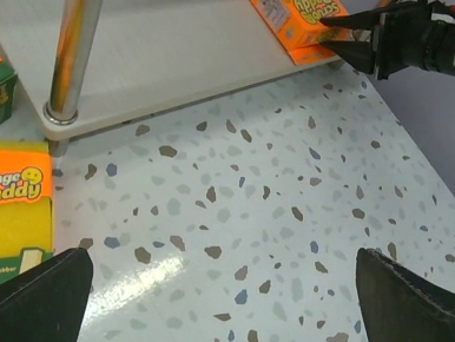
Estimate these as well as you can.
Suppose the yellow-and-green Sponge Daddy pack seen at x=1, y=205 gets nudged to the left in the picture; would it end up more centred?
No
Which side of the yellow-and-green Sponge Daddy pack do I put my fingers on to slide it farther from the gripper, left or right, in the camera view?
Right
